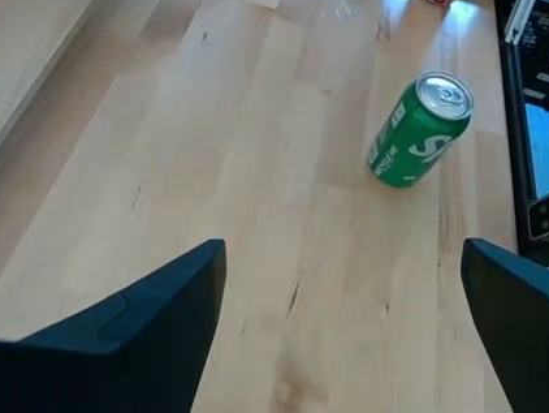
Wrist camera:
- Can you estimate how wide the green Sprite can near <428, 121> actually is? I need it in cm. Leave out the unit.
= 6.0
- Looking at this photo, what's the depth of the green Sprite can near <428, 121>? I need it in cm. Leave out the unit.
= 36.3
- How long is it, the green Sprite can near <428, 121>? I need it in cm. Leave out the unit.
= 12.7
